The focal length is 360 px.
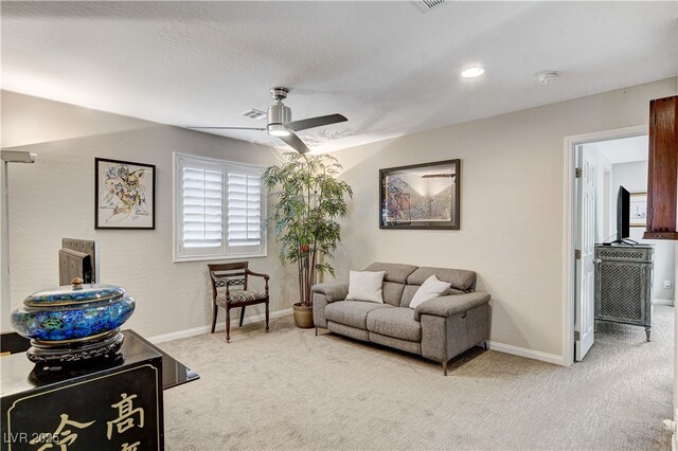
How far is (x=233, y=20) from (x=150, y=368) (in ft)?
6.35

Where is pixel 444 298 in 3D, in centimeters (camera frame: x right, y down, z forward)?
(103, 71, 351)

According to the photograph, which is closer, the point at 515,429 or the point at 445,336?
the point at 515,429

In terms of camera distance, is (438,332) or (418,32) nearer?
(418,32)

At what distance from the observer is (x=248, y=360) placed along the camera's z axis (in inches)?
142

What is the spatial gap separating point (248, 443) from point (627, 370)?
11.1 feet

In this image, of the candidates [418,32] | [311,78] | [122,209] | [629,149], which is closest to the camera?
[418,32]

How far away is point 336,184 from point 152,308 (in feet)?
8.95

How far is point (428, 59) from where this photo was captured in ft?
8.46

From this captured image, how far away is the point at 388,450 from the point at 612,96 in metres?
3.39

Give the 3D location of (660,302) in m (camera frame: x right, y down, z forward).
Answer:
(5.44, 1.30, 6.07)

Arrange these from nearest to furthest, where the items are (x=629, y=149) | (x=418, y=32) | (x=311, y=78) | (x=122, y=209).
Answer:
(x=418, y=32)
(x=311, y=78)
(x=122, y=209)
(x=629, y=149)

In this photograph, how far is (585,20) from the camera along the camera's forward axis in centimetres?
209

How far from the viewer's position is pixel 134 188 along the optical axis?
3.98m

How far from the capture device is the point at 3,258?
2.92m

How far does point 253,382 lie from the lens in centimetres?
308

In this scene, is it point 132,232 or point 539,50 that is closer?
point 539,50

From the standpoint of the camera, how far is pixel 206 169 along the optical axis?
4582mm

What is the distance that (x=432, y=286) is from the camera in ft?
12.6

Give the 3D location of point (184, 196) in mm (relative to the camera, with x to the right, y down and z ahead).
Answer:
(-1887, -357, 4395)

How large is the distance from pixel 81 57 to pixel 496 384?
4066 mm

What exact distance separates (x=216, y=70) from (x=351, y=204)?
2.95 meters

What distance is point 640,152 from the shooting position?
540 cm
